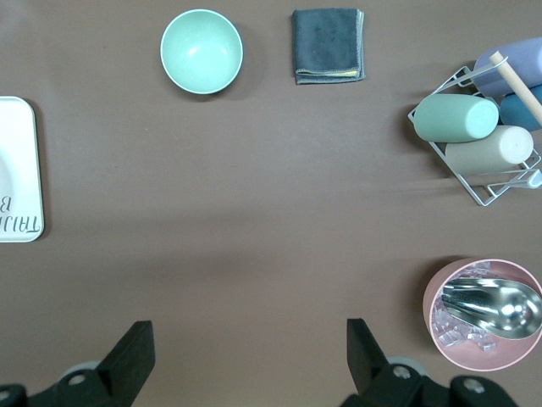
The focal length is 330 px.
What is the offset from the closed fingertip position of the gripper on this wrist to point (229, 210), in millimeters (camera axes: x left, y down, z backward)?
(70, -49, -452)

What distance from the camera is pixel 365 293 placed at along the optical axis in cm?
63.5

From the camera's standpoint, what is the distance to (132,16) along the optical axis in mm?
580

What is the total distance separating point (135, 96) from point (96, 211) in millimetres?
228

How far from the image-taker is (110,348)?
0.64m

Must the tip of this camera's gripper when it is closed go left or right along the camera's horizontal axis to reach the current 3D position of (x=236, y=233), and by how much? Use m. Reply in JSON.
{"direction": "left", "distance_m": 0.058}

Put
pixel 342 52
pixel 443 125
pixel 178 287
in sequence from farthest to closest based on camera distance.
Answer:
pixel 178 287
pixel 342 52
pixel 443 125

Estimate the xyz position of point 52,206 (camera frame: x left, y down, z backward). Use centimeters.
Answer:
(41.6, 0.3, -61.4)

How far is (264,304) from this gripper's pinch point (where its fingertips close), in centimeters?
49.1

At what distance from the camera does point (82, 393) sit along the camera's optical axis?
96 mm

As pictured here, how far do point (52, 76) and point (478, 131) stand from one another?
71.8 cm

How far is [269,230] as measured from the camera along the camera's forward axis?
2.036 feet

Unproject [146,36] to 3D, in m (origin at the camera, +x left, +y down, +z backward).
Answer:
(0.228, -0.301, -0.583)

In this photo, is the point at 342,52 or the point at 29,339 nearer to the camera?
the point at 342,52

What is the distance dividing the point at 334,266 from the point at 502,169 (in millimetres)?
317

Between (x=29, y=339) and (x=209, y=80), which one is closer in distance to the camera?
(x=209, y=80)

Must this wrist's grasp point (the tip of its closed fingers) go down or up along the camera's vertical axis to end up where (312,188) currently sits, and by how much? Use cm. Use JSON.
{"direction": "up", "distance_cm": 9.0}

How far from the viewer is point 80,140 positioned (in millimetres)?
602

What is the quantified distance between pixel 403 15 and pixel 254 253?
0.51m

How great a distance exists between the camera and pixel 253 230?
0.62 meters

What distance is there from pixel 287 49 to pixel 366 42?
142mm

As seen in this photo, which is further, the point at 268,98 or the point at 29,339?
the point at 29,339

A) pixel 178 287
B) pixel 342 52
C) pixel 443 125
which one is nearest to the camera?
pixel 443 125

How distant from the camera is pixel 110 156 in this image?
605 mm

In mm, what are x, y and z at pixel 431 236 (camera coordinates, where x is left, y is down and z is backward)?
(-303, 61, -624)

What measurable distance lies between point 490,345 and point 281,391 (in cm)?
40.4

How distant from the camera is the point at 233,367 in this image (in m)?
0.65
